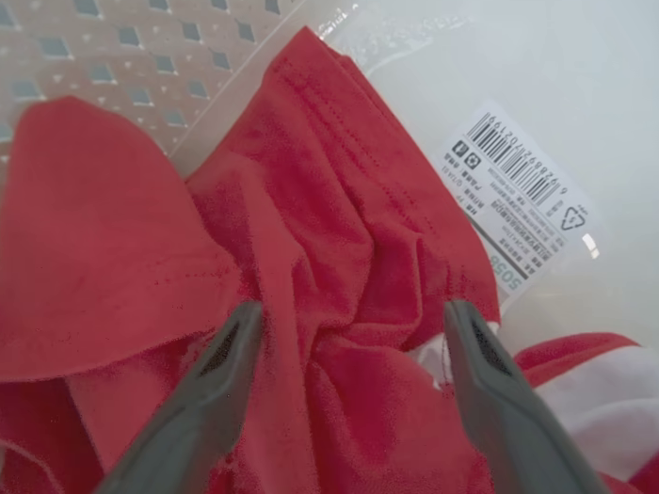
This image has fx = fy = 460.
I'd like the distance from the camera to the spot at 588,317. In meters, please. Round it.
0.18
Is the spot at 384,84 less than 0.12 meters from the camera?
Nope.
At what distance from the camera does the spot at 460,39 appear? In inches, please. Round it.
7
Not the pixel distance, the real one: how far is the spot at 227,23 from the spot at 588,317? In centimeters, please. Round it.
18
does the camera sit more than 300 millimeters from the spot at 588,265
Nope.
